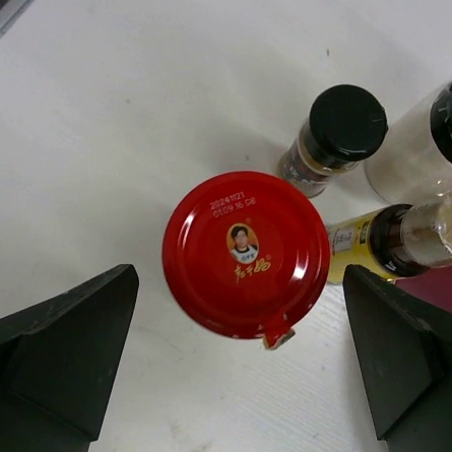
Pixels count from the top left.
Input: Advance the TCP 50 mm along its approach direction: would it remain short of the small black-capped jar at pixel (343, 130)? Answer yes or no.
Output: yes
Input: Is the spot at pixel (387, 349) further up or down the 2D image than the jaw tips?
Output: down
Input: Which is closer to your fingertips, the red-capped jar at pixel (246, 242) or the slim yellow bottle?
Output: the red-capped jar
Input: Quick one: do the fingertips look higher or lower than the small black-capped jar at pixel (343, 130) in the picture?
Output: lower
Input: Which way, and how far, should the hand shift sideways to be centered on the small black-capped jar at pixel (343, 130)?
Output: right 51 mm
